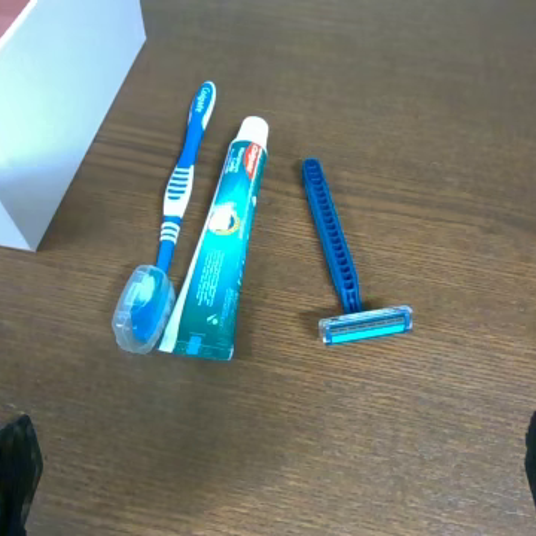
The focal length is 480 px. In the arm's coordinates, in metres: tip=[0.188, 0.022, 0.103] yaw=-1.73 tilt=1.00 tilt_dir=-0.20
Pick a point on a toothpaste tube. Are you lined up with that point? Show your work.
Toothpaste tube: at (219, 244)
Spot straight below the gripper: (253, 510)
Offset right in the image ≈ -0.021 m
Offset up in the image ≈ 0.115 m
Image right, in the arm's axes = (cos(yaw), sin(yaw)) = (cos(-1.73), sin(-1.73)) = (-0.159, -0.987)
Image up, in the arm's axes = (-sin(yaw), cos(yaw)) = (0.987, -0.159)
Move = offset right × image right + offset up × image up = -0.021 × (-0.159, -0.987) + 0.115 × (0.987, -0.159) = (0.117, 0.002) m
Target = tip + move = (0.188, 0.022) + (0.117, 0.002) = (0.305, 0.024) m
Distance to move = √(0.117² + 0.002²) = 0.117 m
Lined up (within 0.02 m)? 0.117 ≥ 0.02, so no
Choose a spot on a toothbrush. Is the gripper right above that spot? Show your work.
Toothbrush: at (168, 224)
Spot straight below the gripper: (253, 510)
Offset right in the image ≈ -0.049 m
Offset up in the image ≈ 0.133 m
Image right, in the arm's axes = (cos(yaw), sin(yaw)) = (cos(-1.73), sin(-1.73)) = (-0.159, -0.987)
Image up, in the arm's axes = (-sin(yaw), cos(yaw)) = (0.987, -0.159)
Move = offset right × image right + offset up × image up = -0.049 × (-0.159, -0.987) + 0.133 × (0.987, -0.159) = (0.139, 0.027) m
Target = tip + move = (0.188, 0.022) + (0.139, 0.027) = (0.327, 0.049) m
Distance to move = √(0.139² + 0.027²) = 0.142 m
Lined up (within 0.02 m)? 0.142 ≥ 0.02, so no
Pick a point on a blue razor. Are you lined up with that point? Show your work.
Blue razor: at (338, 261)
Spot straight below the gripper: (253, 510)
Offset right in the image ≈ 0.039 m
Offset up in the image ≈ 0.114 m
Image right, in the arm's axes = (cos(yaw), sin(yaw)) = (cos(-1.73), sin(-1.73)) = (-0.159, -0.987)
Image up, in the arm's axes = (-sin(yaw), cos(yaw)) = (0.987, -0.159)
Move = offset right × image right + offset up × image up = 0.039 × (-0.159, -0.987) + 0.114 × (0.987, -0.159) = (0.106, -0.057) m
Target = tip + move = (0.188, 0.022) + (0.106, -0.057) = (0.294, -0.035) m
Distance to move = √(0.106² + (-0.057)²) = 0.120 m
Lined up (within 0.02 m)? 0.120 ≥ 0.02, so no
